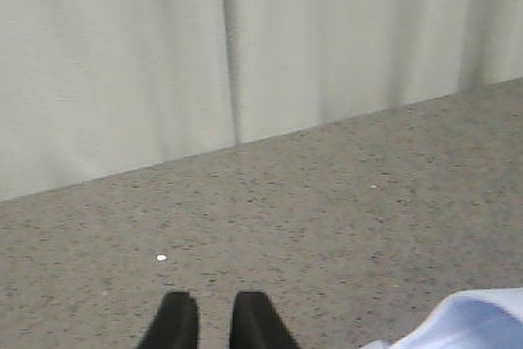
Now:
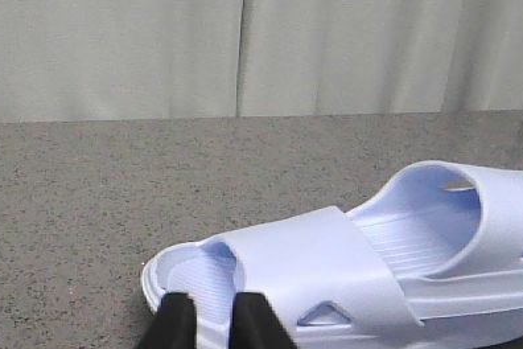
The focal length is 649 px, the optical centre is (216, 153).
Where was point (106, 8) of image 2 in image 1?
[72, 61]
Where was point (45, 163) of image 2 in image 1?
[33, 266]
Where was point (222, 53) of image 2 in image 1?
[212, 83]
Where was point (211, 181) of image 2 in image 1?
[223, 260]
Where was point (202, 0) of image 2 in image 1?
[182, 31]
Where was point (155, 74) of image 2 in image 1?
[139, 119]
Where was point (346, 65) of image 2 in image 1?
[350, 64]
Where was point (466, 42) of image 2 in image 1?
[480, 13]
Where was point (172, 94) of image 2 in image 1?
[161, 135]
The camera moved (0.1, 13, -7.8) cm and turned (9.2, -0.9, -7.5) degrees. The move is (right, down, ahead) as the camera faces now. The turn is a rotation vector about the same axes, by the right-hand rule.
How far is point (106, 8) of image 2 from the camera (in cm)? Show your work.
Match in image 1: (72, 61)
Lens distortion: small
Corrected for the turn = (72, 61) rotated by (-9.2, 0.9, 7.5) degrees = (91, 149)
Disparity in y = 149 - 8 = 141 px
Pixels from centre = 149 - 153 = -4 px
Depth = (focal length × move down - pixels from centre × move ahead) / disparity = (649 × 13 - (-4) × (-7.8)) / 141 = (8437 - 31.2) / 141 = 8405.8 / 141 = 59.6 cm
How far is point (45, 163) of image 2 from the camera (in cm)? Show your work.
Match in image 1: (33, 266)
Lens distortion: small
Corrected for the turn = (33, 266) rotated by (-9.2, 0.9, 7.5) degrees = (16, 351)
Disparity in y = 351 - 163 = 188 px
Pixels from centre = 351 - 153 = 198 px
Depth = (focal length × move down - pixels from centre × move ahead) / disparity = (649 × 13 - 198 × (-7.8)) / 188 = (8437 - (-1544.4)) / 188 = 9981.4 / 188 = 53.1 cm
